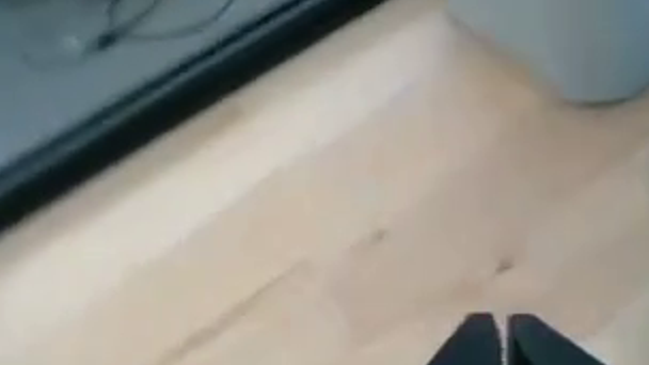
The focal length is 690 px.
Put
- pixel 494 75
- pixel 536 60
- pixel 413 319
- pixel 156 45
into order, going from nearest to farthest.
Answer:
pixel 413 319 < pixel 536 60 < pixel 494 75 < pixel 156 45

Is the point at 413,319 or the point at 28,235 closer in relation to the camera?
the point at 413,319

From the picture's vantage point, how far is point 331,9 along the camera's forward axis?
0.35 meters

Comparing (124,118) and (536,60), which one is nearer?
(536,60)

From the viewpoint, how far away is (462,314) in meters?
0.23

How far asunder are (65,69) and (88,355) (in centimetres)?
199.3

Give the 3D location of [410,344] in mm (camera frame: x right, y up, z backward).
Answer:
(30, -55, -232)

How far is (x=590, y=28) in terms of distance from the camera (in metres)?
0.24

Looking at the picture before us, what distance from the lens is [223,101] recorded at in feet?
1.15

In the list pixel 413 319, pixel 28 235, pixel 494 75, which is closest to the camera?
pixel 413 319

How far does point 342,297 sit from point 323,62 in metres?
0.14

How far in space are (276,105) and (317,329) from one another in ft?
0.41

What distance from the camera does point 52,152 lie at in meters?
0.34

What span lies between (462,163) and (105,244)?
0.516 ft

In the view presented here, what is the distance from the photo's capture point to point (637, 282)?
8.50 inches

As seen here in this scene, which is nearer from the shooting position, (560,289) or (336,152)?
(560,289)

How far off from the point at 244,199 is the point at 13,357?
0.357ft

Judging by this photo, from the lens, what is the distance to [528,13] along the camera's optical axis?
25.0 centimetres

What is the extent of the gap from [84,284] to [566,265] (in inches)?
7.75

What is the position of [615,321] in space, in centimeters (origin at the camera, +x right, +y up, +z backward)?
(9.4, -4.5, -21.0)

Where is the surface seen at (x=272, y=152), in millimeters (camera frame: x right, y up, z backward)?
(-22, 13, -315)

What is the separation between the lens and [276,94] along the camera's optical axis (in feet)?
1.11

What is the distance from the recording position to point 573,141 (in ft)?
0.86
